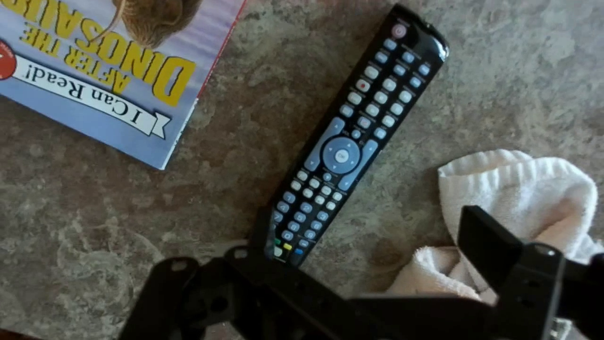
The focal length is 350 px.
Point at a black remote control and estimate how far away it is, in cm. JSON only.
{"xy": [406, 55], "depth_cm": 21.1}
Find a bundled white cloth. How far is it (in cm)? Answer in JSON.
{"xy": [535, 194], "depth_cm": 25.6}
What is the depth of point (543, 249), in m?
0.115
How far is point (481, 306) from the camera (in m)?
0.092
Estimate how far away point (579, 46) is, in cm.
25.2
